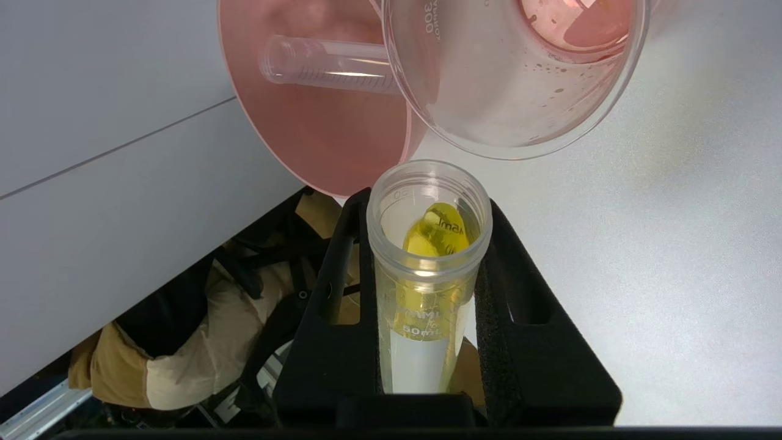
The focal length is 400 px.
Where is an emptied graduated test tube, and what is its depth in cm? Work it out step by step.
Location: (321, 63)
Edge pixels: (327, 87), (332, 41)
Apparent size = sqrt((332 - 327)**2 + (87 - 41)**2) = 46 px
Real size ~ 2.8 cm
Distance from the camera = focal length * real size / apparent size = 400 * 2.8 / 46 = 24.3 cm
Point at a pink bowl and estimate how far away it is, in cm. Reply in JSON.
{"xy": [338, 133], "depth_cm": 29.4}
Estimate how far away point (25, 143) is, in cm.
27.9
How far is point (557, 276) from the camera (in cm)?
28.8
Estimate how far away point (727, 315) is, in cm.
22.5
